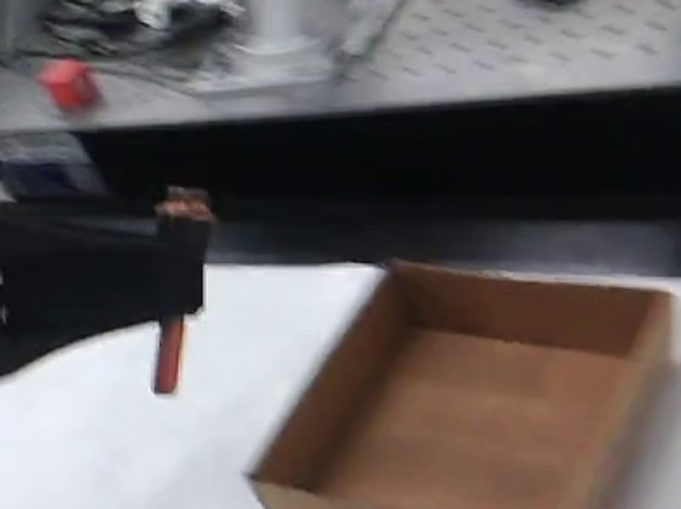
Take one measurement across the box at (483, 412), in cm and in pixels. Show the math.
Physical size ~ 15.1 cm
Opposite edges: (325, 359), (623, 460)
Size in the image = sqrt((623 - 325)**2 + (460 - 359)**2) = 315 px
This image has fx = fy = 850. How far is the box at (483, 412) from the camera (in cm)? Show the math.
Distance from the camera = focal length * physical size / size in the image = 850 * 15.1 / 315 = 40.7 cm
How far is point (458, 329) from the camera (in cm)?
48.4
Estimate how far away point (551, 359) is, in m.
0.449
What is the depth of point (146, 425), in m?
0.524
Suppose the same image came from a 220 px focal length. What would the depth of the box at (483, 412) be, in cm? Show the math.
Distance from the camera = focal length * physical size / size in the image = 220 * 15.1 / 315 = 10.5 cm
